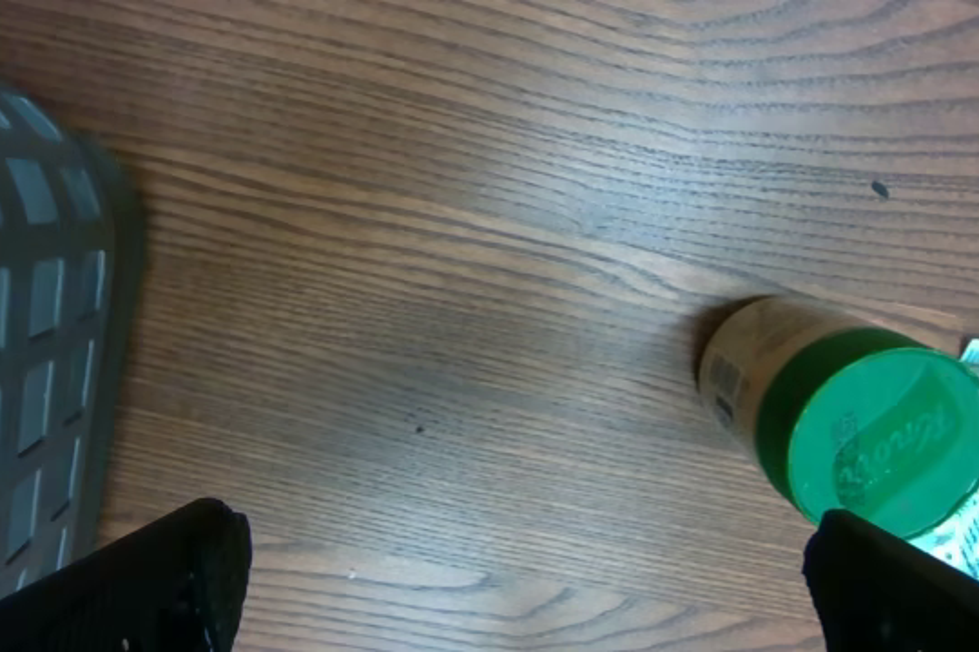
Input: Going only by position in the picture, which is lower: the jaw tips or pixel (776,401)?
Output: The jaw tips
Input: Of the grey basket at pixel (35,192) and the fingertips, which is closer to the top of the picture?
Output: The grey basket at pixel (35,192)
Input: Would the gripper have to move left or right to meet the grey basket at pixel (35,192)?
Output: left
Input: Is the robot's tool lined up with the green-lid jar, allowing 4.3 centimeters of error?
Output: No
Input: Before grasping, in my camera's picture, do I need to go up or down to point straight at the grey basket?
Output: up
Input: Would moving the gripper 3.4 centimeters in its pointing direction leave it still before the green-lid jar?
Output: Yes
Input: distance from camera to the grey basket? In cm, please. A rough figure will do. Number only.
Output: 16
